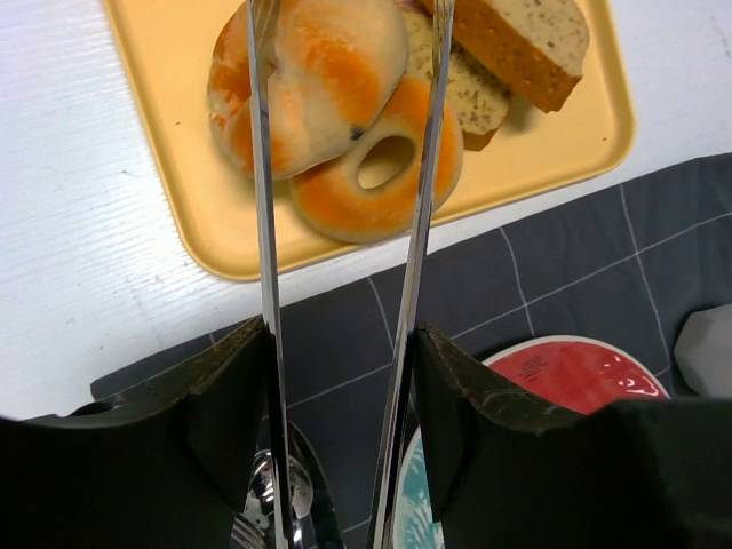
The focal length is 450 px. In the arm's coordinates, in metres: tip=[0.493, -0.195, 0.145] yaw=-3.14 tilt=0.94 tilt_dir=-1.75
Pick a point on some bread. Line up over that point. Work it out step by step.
Bread: at (532, 42)
Going straight down, the gripper lands at: (299, 312)
Offset right in the picture ≈ 0.113 m
Offset up in the picture ≈ 0.144 m
Picture right, in the arm's axes = (cos(yaw), sin(yaw)) = (cos(-3.14), sin(-3.14)) = (-1.000, -0.002)
Picture up, in the arm's axes = (-sin(yaw), cos(yaw)) = (0.002, -1.000)
Move = offset right × picture right + offset up × picture up = 0.113 × (-1.000, -0.002) + 0.144 × (0.002, -1.000) = (-0.113, -0.144) m
New position = tip + move = (0.493, -0.195) + (-0.113, -0.144) = (0.380, -0.339) m
Distance to move = √((-0.113)² + (-0.144)²) = 0.183 m
Lined up to begin with (within 0.02 m)? 0.183 ≥ 0.02, so no
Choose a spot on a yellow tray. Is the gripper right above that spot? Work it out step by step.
Yellow tray: at (540, 153)
Going straight down, the gripper lands at: (299, 312)
Offset right in the picture ≈ 0.161 m
Offset up in the picture ≈ 0.106 m
Picture right, in the arm's axes = (cos(yaw), sin(yaw)) = (cos(-3.14), sin(-3.14)) = (-1.000, -0.002)
Picture up, in the arm's axes = (-sin(yaw), cos(yaw)) = (0.002, -1.000)
Move = offset right × picture right + offset up × picture up = 0.161 × (-1.000, -0.002) + 0.106 × (0.002, -1.000) = (-0.161, -0.106) m
New position = tip + move = (0.493, -0.195) + (-0.161, -0.106) = (0.332, -0.301) m
Distance to move = √((-0.161)² + (-0.106)²) = 0.193 m
Lined up (within 0.02 m)? 0.193 ≥ 0.02, so no
